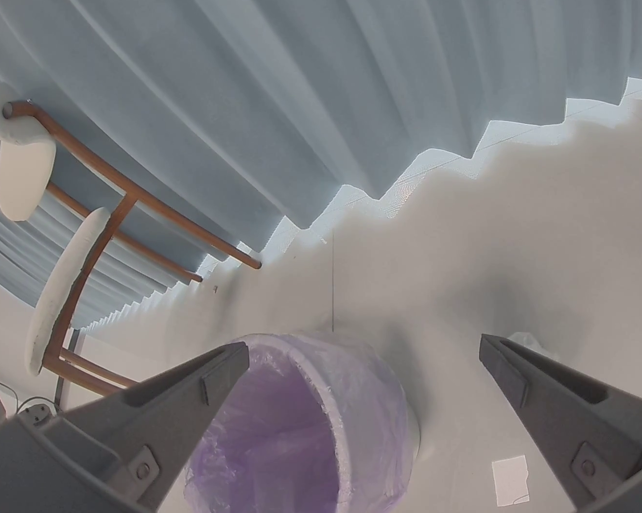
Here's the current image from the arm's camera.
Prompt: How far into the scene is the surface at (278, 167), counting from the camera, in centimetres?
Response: 52.4 cm

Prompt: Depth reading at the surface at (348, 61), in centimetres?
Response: 34.7 cm

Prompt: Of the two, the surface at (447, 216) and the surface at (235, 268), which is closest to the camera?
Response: the surface at (447, 216)

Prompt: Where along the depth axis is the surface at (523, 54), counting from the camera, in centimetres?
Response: 26.2 cm

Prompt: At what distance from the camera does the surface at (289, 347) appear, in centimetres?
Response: 22.8 cm

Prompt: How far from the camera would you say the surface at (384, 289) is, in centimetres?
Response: 47.4 cm

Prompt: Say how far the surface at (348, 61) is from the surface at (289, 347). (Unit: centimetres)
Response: 43.1 cm

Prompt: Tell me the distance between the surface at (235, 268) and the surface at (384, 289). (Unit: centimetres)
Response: 54.5 cm

